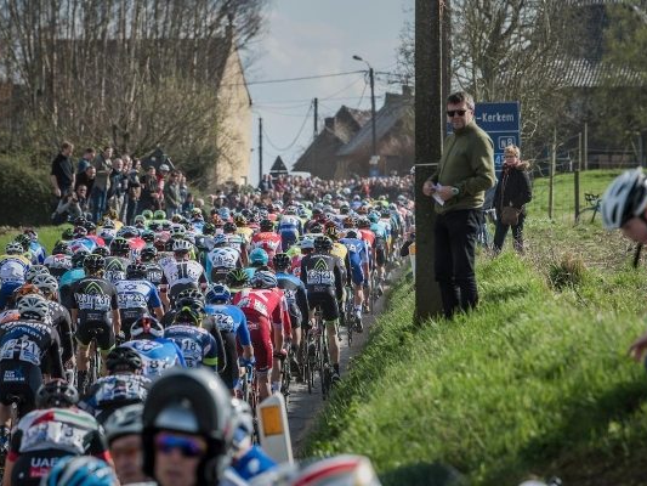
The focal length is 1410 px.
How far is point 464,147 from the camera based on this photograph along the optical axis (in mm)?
12780

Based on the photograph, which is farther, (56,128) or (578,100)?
(578,100)

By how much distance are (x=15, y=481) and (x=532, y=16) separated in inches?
1081

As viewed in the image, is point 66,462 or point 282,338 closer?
point 66,462

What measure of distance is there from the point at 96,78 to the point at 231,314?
129 feet

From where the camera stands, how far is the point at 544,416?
8.03 meters

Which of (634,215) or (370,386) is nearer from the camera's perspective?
(634,215)

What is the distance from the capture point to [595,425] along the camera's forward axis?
7.70 m

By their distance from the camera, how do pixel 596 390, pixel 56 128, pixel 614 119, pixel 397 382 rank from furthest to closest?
pixel 614 119 → pixel 56 128 → pixel 397 382 → pixel 596 390

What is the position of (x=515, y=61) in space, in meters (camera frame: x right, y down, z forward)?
(4.58, -4.33, 33.71)

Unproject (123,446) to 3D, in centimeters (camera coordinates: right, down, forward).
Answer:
(-92, 93, 647)

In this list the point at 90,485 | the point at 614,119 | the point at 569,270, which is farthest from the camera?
the point at 614,119

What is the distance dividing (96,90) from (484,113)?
32429 millimetres

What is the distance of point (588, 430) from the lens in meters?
7.70

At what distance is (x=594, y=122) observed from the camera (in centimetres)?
7261

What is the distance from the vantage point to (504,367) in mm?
9366

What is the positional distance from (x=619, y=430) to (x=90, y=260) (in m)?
10.5

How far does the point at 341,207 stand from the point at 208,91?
22081mm

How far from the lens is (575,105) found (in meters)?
74.1

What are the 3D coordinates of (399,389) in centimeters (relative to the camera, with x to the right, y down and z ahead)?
(56, 107, 1032)

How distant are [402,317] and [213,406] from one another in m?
13.8

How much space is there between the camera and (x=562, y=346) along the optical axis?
9076mm

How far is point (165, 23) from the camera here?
61540 millimetres
